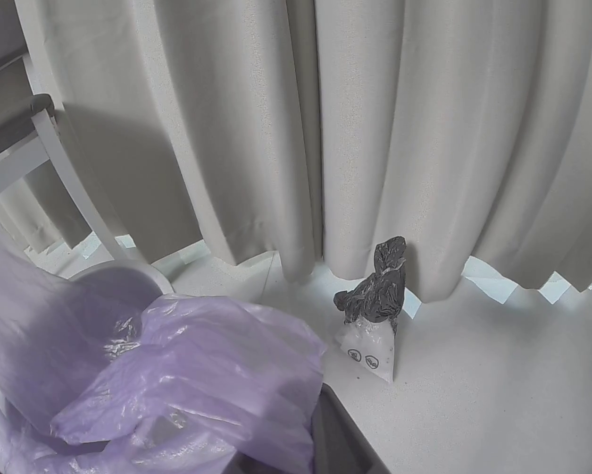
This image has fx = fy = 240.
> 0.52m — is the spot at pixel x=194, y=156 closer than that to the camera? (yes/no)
yes
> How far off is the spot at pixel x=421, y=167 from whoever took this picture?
about 0.295m
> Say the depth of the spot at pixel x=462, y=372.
about 0.316m
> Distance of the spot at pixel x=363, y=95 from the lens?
about 0.254m
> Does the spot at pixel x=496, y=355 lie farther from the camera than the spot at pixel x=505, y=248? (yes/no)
no
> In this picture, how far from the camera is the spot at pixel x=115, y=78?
about 0.320m
